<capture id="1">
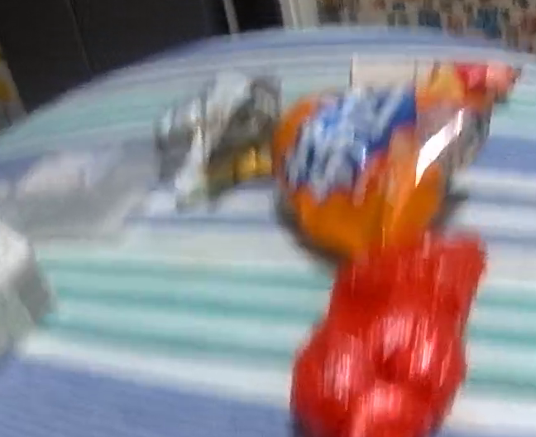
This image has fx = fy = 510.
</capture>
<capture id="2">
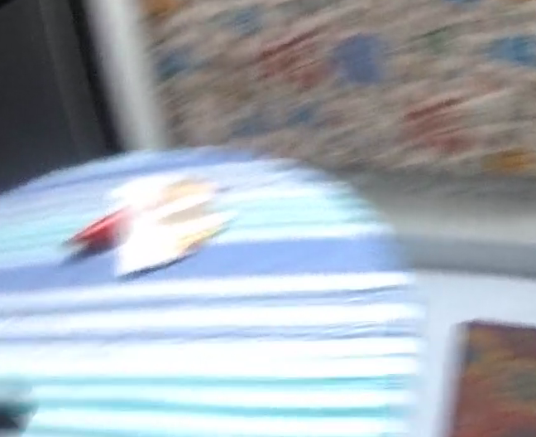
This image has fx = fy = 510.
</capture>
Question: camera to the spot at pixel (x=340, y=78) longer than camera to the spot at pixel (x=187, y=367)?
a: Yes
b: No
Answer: a

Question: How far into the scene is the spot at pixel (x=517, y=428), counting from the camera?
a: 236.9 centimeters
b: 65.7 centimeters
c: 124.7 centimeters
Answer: b

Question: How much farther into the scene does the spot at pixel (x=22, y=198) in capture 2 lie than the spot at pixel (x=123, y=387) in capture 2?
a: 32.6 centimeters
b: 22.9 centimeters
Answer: a

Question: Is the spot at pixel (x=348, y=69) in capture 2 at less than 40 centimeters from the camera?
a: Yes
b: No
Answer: b

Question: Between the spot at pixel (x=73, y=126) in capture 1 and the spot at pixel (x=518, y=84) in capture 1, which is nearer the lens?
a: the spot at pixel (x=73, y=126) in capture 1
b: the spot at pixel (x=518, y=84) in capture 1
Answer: b

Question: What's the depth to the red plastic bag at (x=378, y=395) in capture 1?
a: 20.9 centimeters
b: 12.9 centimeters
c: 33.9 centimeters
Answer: b

